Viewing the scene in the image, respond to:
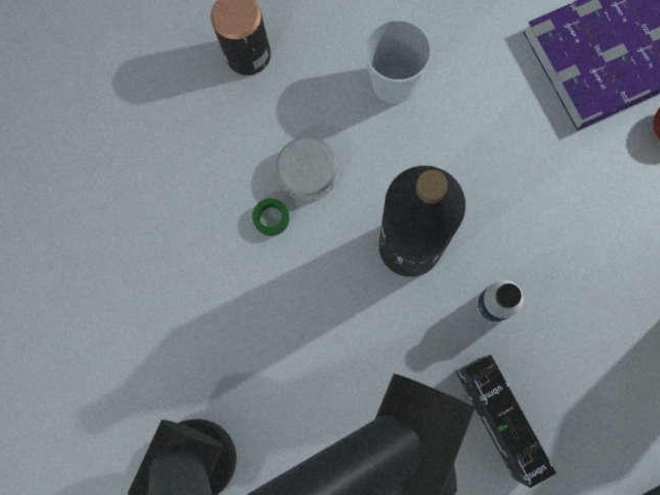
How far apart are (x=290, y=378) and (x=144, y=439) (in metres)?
0.206

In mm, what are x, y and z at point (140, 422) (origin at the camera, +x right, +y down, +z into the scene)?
(-251, 232, 1002)

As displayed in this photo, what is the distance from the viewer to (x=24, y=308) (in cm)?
103.7

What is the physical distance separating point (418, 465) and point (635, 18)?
2.486 ft

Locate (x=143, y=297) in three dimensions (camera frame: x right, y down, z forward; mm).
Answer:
(-254, 68, 1034)

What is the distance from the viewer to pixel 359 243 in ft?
3.404

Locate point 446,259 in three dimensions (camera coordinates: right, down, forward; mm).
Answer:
(161, 16, 1029)

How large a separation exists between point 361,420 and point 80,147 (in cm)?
55.0

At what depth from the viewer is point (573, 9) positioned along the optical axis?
1058 mm

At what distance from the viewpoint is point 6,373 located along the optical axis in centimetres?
102.1

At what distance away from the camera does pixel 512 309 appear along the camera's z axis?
92.5 centimetres

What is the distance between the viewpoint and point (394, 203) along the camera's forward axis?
2.590 ft

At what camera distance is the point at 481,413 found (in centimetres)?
95.7

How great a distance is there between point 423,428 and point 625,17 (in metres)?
0.726

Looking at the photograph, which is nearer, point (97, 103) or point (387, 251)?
point (387, 251)

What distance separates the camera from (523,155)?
1054 millimetres

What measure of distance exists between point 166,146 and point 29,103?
0.692 ft

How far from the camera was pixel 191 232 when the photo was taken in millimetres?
1049

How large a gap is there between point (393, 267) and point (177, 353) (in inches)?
12.32
